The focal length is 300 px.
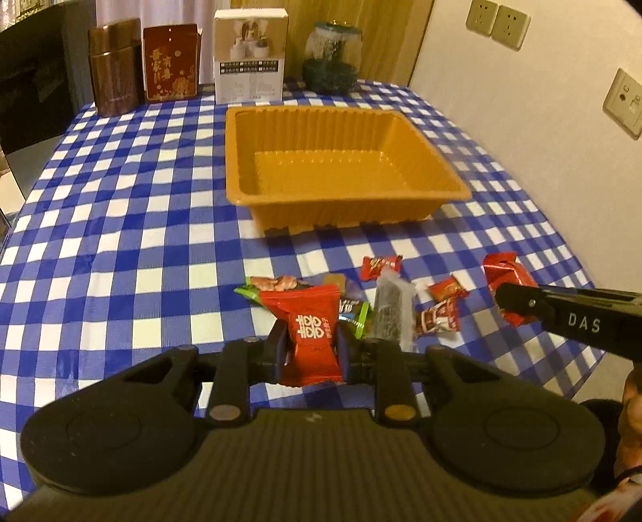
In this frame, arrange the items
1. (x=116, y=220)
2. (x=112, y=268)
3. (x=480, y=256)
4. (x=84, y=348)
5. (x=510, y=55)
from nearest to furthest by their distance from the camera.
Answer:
(x=84, y=348)
(x=112, y=268)
(x=116, y=220)
(x=480, y=256)
(x=510, y=55)

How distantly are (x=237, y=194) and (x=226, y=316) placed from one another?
107 millimetres

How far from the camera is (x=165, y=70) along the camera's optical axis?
441 millimetres

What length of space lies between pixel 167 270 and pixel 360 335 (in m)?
0.189

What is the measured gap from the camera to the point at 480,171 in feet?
1.588

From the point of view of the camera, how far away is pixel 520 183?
1.584 ft

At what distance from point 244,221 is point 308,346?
21.5cm

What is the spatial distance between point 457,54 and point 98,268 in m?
0.804

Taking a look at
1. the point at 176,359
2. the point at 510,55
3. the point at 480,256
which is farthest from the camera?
the point at 510,55

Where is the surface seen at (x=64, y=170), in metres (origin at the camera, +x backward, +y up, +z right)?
(-0.334, 0.129, -0.387)

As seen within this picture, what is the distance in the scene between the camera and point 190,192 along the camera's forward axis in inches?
13.40

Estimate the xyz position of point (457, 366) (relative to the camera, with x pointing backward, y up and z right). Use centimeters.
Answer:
(-8.0, -3.5, 4.5)

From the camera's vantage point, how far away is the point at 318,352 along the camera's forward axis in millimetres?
134

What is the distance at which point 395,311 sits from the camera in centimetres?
24.0

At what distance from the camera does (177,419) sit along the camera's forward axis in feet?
0.176

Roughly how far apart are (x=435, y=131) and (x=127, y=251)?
0.595 meters

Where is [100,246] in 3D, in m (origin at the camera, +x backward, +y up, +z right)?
(-0.267, 0.008, -0.231)

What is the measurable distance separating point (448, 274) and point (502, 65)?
49.2cm

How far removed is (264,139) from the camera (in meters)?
0.403

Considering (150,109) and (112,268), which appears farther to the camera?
(150,109)

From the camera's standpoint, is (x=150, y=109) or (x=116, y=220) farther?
(x=150, y=109)

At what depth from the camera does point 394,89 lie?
2.274ft

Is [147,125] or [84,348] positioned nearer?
[84,348]
